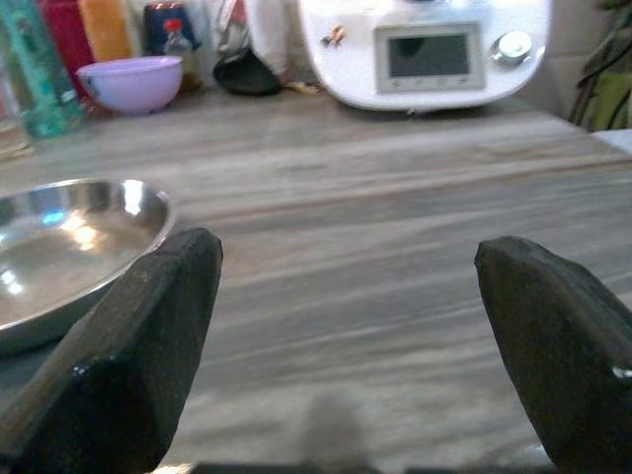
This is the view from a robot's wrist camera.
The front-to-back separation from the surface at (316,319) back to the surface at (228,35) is 455 mm.
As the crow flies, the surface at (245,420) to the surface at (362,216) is 158 mm.
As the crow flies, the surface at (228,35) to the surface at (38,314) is 596 mm.
